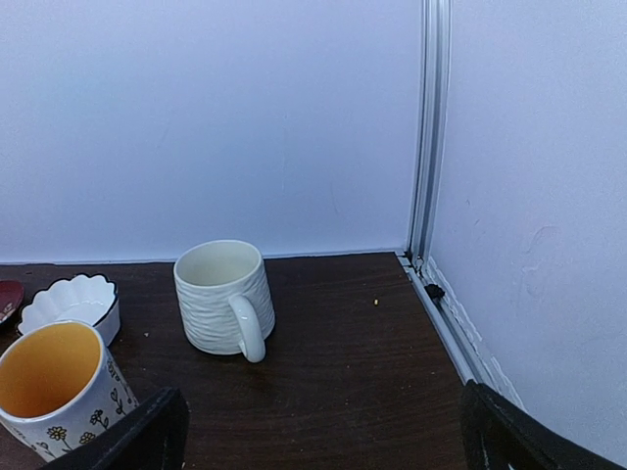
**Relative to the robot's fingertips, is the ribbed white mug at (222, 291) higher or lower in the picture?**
higher

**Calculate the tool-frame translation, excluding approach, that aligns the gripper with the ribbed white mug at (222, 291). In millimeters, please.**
left by 87mm; down by 74mm

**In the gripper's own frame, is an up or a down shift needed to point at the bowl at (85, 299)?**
down

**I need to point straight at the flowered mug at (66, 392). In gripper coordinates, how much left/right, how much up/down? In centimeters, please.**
left by 18.8cm; down by 9.2cm

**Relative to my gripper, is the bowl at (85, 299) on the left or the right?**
left

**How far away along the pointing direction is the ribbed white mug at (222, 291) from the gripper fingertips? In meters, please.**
about 0.176m

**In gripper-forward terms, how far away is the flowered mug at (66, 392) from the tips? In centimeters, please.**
about 5.1cm

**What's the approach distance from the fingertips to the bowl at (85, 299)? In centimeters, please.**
about 22.8cm

